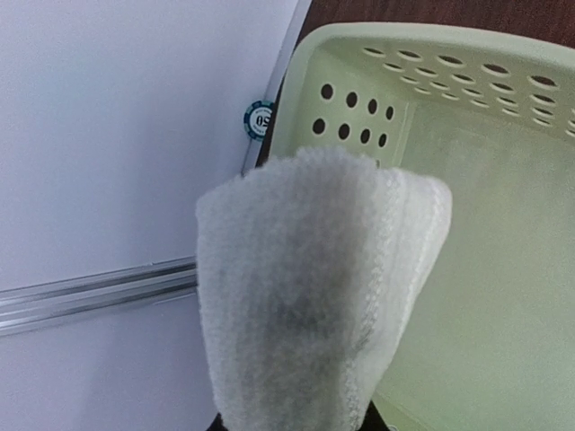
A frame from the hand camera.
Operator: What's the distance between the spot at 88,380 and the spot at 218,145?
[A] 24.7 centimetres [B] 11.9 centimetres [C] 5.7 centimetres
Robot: A
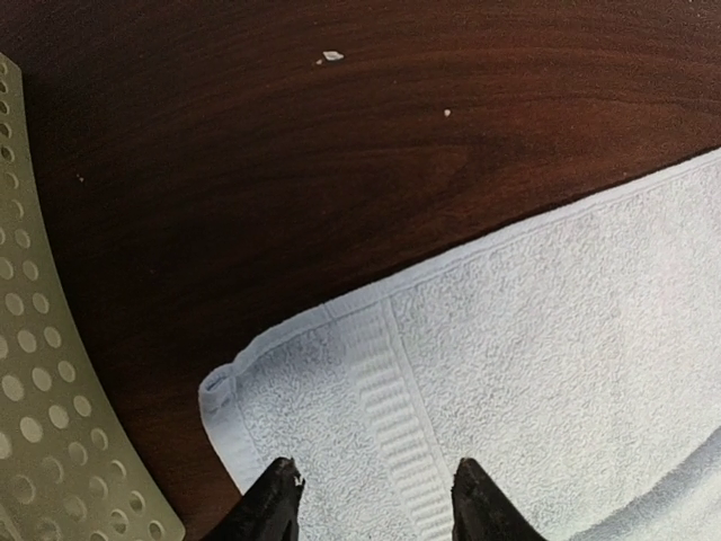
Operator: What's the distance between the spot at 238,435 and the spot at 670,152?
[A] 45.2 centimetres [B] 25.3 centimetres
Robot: B
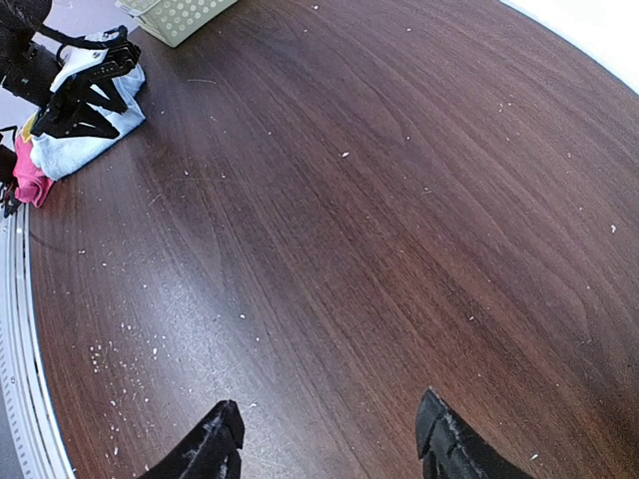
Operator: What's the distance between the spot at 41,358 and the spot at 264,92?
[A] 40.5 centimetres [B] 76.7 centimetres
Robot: A
